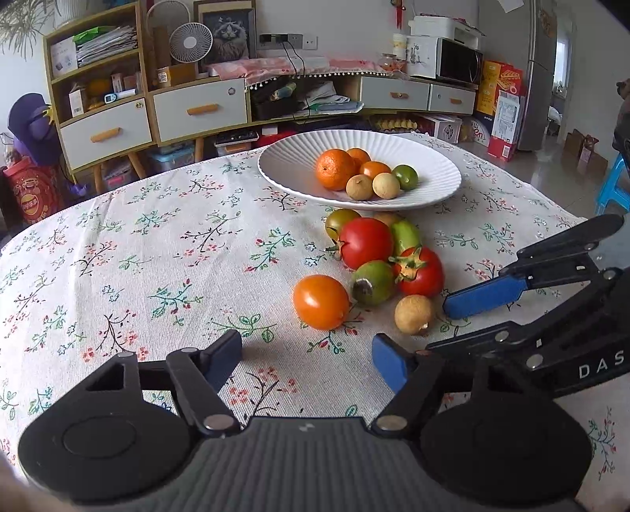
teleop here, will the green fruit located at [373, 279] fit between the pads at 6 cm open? Yes.
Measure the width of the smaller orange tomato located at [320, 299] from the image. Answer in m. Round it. The real width of the smaller orange tomato located at [320, 299] is roughly 0.03 m.
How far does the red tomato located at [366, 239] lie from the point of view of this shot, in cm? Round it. The red tomato located at [366, 239] sits 20 cm from the camera.
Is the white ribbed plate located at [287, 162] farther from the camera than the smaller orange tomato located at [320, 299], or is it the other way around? When the white ribbed plate located at [287, 162] and the smaller orange tomato located at [320, 299] are compared by camera distance, the farther is the white ribbed plate.
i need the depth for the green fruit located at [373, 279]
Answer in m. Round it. The distance between the lens and the green fruit located at [373, 279] is 0.18 m.
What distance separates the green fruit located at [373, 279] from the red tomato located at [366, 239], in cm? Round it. A straight line from the green fruit located at [373, 279] to the red tomato located at [366, 239] would be 4 cm long.
